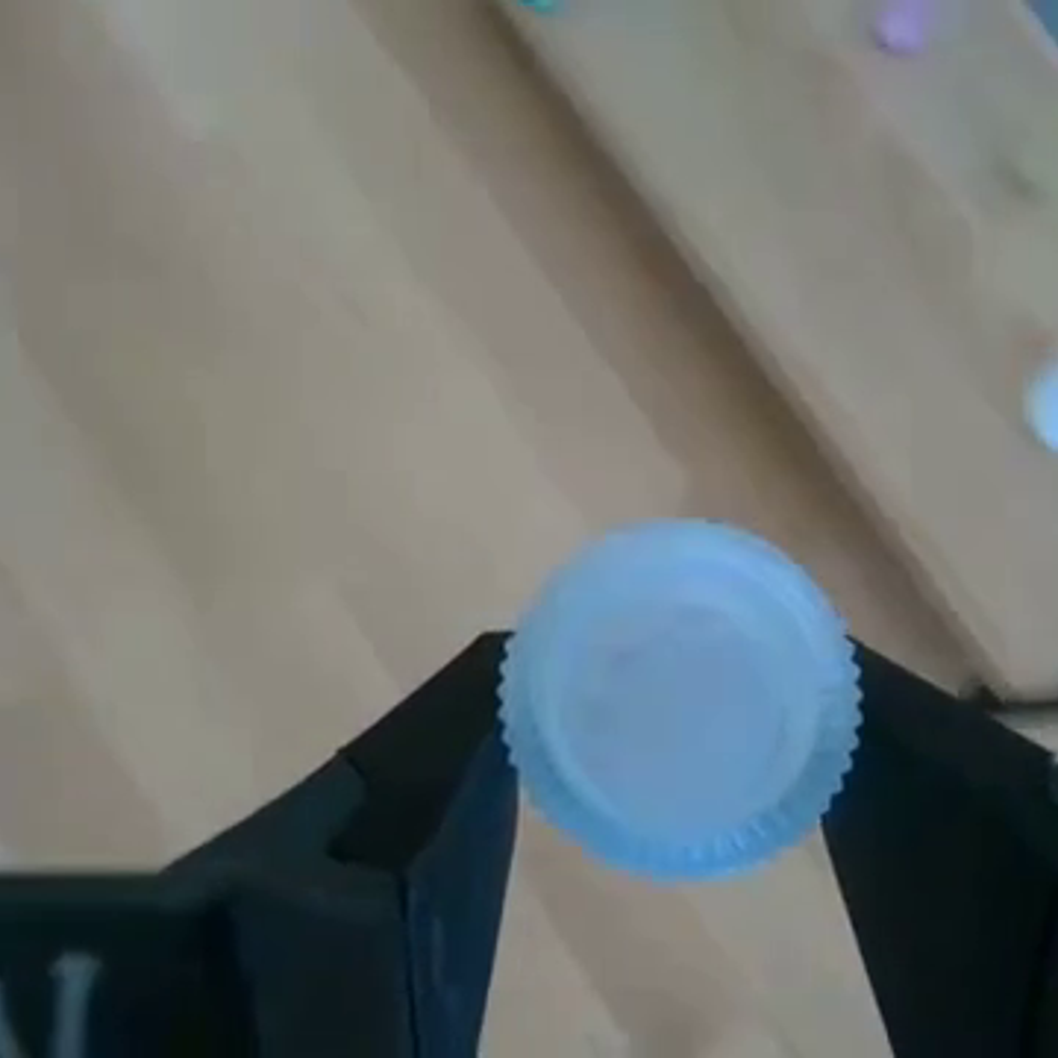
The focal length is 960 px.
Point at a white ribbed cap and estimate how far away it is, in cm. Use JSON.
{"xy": [677, 700], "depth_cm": 8.3}
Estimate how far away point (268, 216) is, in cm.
39.3
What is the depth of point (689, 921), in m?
0.35
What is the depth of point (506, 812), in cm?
9.0
